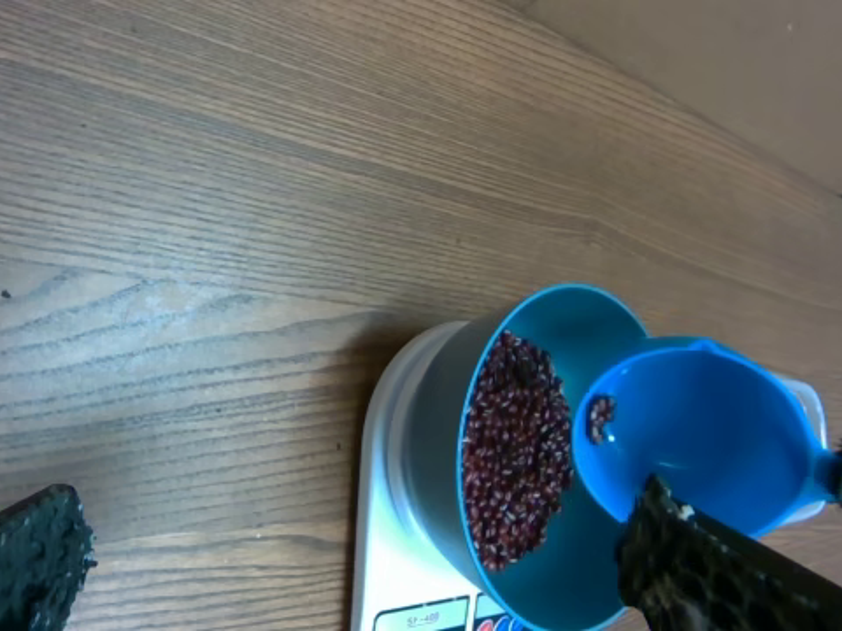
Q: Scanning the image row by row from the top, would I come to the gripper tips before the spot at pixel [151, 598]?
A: yes
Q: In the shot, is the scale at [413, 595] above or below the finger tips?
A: below
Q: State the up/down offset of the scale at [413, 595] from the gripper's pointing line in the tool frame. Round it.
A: down 20 cm
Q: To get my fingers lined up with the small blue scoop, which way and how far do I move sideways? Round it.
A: right 15 cm
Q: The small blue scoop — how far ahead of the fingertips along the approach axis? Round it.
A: 13 cm
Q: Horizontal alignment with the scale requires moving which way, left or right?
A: right
